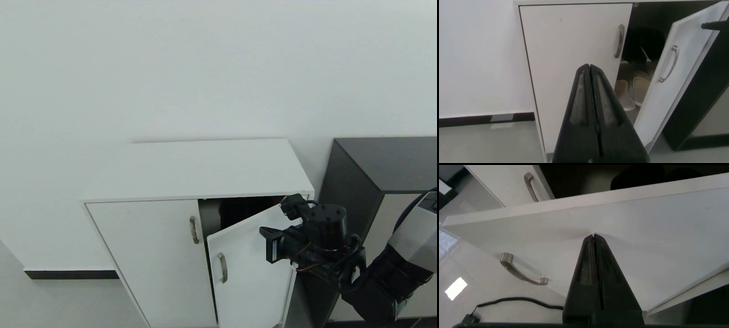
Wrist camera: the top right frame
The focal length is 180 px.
Q: The floor at (480, 148): more than 20 in from the lens or not? Write 1 for yes and 0 for no.
A: 1
Q: So how far away from us is the surface at (543, 42) in this picture?
A: 16.9 in
Q: Checking: how far is the surface at (700, 115) from my camera right now?
A: 30.6 in
Q: How far into the scene is the surface at (539, 141), counting from the camera?
A: 36.2 in
Q: Give me the depth of the surface at (624, 97).
A: 28.2 in
Q: How far into the scene is the surface at (448, 157), counting from the camera?
A: 31.9 in
